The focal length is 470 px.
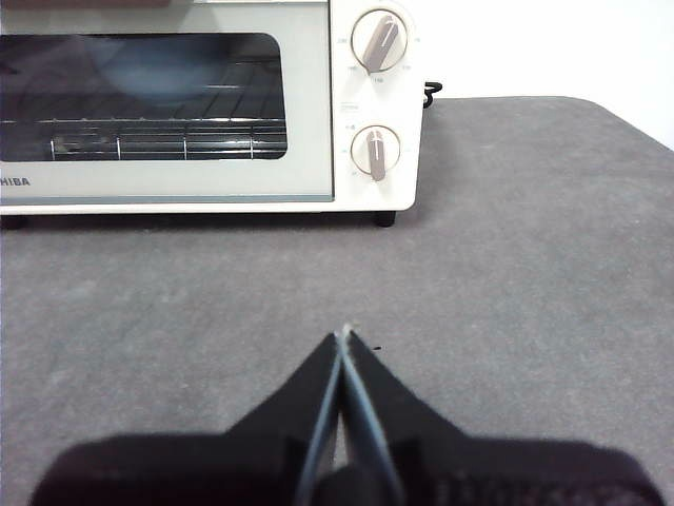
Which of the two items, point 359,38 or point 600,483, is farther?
point 359,38

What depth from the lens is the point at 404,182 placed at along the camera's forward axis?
371 mm

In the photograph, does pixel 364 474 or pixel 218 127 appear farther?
pixel 218 127

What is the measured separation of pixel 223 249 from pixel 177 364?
12.1cm

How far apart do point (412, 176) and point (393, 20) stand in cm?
11.2

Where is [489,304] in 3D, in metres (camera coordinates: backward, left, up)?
(-0.329, -0.100, -0.037)

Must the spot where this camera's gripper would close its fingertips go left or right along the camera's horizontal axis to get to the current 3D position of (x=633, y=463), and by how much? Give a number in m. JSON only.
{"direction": "right", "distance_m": 0.035}

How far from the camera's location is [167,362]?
0.282m

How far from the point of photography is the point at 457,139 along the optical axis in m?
0.587

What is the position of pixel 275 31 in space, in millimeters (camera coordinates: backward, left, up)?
(-307, 45, 142)

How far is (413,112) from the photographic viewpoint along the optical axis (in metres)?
0.338

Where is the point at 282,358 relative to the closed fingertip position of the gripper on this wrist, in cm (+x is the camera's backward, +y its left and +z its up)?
(-15.1, 3.7, -3.9)

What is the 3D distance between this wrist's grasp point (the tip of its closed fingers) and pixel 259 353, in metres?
0.167

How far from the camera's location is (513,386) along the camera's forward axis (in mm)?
270

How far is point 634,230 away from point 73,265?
0.458 metres

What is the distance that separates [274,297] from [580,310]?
21.0cm

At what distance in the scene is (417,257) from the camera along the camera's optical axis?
1.229 feet

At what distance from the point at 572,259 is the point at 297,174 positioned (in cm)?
22.5

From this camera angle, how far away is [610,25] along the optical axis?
690 mm

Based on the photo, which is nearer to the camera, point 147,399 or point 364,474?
point 364,474

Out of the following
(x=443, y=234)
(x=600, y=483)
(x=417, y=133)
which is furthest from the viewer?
(x=443, y=234)

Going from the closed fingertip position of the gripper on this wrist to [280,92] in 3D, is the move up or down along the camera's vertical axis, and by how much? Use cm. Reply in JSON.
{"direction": "up", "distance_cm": 13.7}

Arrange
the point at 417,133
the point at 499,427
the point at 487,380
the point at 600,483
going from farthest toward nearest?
1. the point at 417,133
2. the point at 487,380
3. the point at 499,427
4. the point at 600,483

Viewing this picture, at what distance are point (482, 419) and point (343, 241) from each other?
0.186 meters

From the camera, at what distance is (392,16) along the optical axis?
0.990 feet

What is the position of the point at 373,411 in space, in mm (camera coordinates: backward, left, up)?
(-87, -5, -29)

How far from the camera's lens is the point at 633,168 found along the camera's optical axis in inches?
20.42
